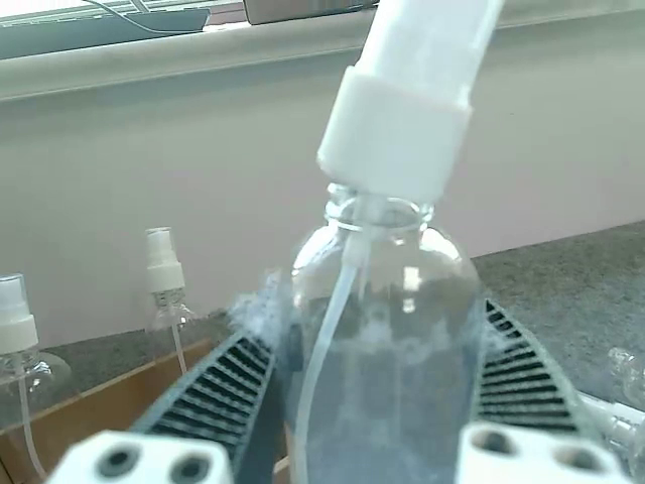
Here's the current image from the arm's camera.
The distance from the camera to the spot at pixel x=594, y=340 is 0.35 m.
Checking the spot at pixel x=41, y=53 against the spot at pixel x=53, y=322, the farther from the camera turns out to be the spot at pixel x=53, y=322.
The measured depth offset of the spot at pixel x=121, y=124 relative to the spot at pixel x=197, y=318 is 0.09 m.
